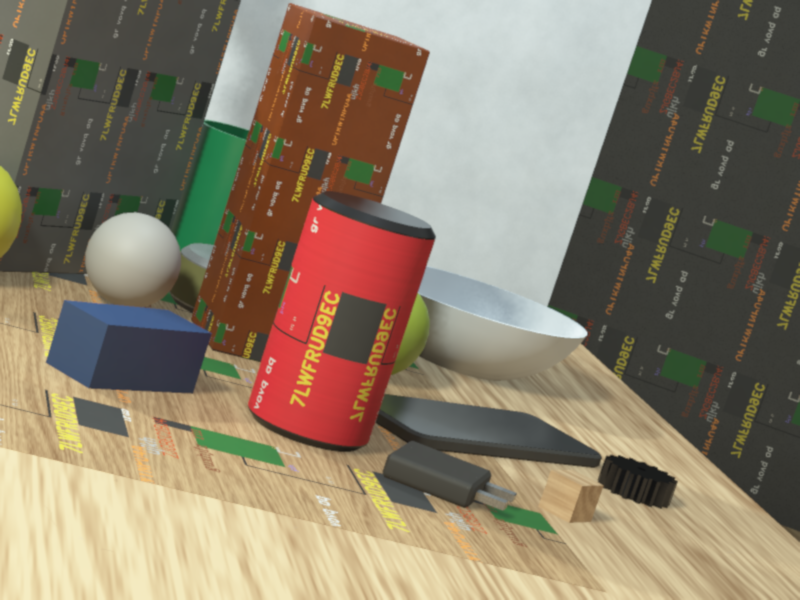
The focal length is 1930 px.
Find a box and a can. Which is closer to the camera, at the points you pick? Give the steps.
Box: pixel (299, 154), depth ~ 110.4 cm
Can: pixel (340, 322), depth ~ 96.5 cm
Depths: 96.5 < 110.4
Closer: can
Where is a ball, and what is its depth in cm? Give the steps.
Pixel: (133, 260)
Edges: (85, 260), (180, 260)
Apparent size = 180 - 85 = 95 px
Actual size ~ 5.6 cm
Distance = focal length * actual size / apparent size = 1930 * 5.6 / 95 = 113.8 cm
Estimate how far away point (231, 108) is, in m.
1.628
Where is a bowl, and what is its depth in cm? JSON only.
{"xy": [490, 339], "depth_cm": 124.7}
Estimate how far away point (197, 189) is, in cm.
128.0
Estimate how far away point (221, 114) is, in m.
1.627
